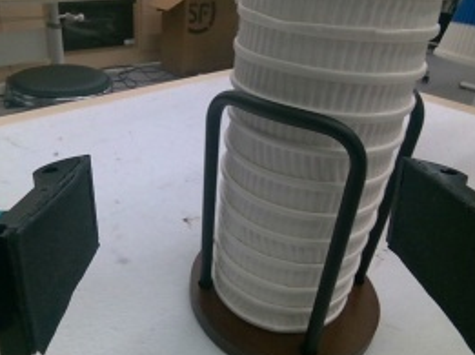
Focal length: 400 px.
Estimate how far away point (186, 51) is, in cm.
263.2
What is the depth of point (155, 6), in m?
2.678
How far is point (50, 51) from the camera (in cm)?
195.8
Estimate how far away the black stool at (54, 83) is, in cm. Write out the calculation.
Actual span ≈ 31.3 cm
Opposite edges: (6, 91), (109, 76)
Apparent span = √((109 - 6)² + (91 - 76)²) = 104 px
Depth = focal length × actual span / apparent span = 400 × 31.3 / 104 = 120.4 cm
